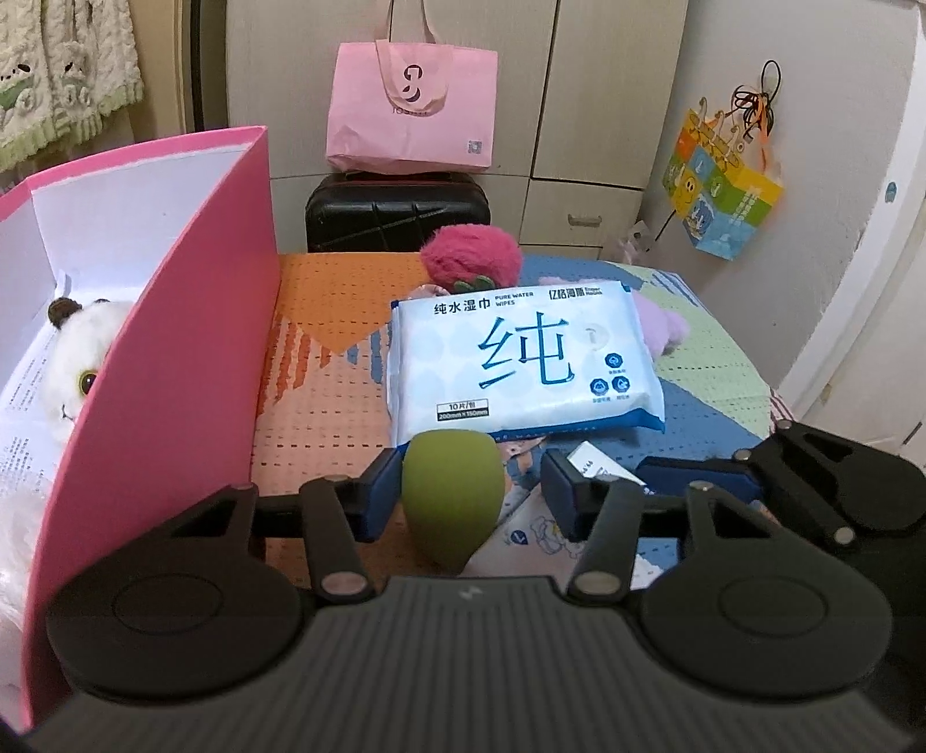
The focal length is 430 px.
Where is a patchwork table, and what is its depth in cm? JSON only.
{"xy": [323, 400], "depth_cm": 20.8}
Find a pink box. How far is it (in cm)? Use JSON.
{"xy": [173, 383], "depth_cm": 9.8}
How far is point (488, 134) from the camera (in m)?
0.742
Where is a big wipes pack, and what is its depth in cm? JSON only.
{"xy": [521, 365], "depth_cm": 18.8}
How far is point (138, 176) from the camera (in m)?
0.196
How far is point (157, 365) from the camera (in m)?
0.088
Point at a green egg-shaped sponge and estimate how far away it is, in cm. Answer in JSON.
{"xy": [451, 493], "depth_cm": 14.0}
